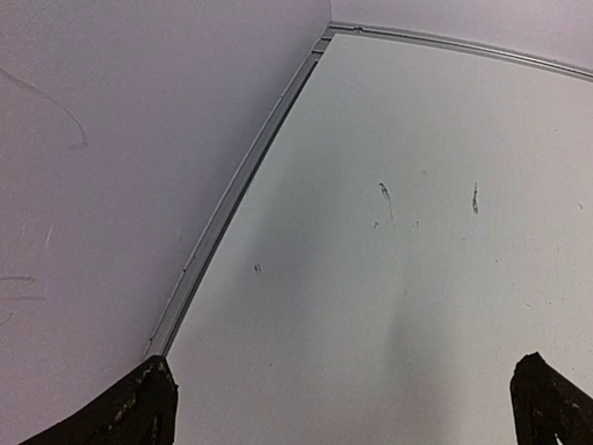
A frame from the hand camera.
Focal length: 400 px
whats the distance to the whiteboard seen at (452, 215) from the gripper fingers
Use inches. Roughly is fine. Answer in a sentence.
The separation between the fingertips and the whiteboard measures 7 inches.
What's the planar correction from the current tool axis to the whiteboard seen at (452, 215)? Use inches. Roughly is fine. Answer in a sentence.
It's 3 inches to the right and 2 inches down in the gripper's frame.
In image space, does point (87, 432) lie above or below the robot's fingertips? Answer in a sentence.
Point (87, 432) appears below the robot's fingertips in the 2D image.
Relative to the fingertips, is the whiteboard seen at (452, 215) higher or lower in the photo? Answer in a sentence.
In the photo, the whiteboard seen at (452, 215) appears higher than the fingertips.
